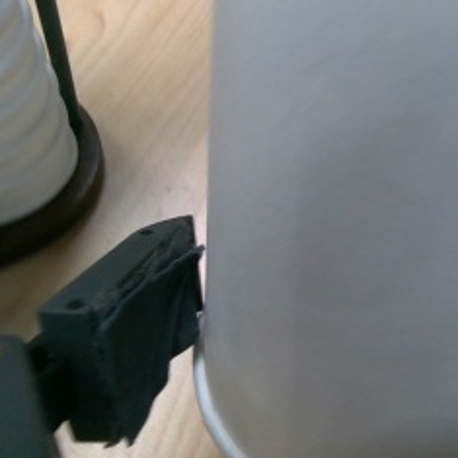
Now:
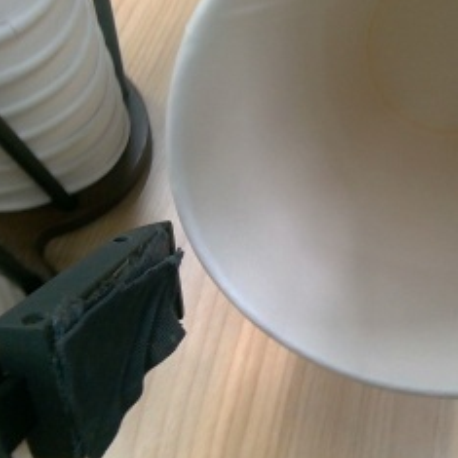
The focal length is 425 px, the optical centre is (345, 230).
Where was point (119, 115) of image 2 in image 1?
[64, 139]
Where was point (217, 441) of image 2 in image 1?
out of view
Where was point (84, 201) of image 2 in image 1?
[7, 238]
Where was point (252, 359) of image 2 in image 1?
[193, 438]
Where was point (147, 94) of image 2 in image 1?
[107, 128]
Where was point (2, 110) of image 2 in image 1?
out of view
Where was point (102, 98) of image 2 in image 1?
[41, 113]
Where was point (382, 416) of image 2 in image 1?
out of view
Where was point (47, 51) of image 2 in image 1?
out of view
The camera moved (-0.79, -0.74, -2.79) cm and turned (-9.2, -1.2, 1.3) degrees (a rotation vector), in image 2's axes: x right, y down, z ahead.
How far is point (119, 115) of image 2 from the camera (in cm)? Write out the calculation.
Same point in image 1: (64, 139)
Lens distortion: small
Corrected for the turn = (64, 139) rotated by (9.2, 1.2, -1.3) degrees = (61, 73)
Shift in x = 61 - 119 = -58 px
Pixels from centre = 61 - 345 = -284 px
Depth = (focal length × move right - pixels from centre × move ahead) / shift = (425 × (-0.79) - (-284) × (-2.79)) / (-58) = (-335.75 - 792.36) / (-58) = -1128.11 / (-58) = 19.5 cm
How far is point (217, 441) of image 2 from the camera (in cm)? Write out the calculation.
Same point in image 1: out of view, so can't triangulate
Estimated depth ≈ 17.4 cm
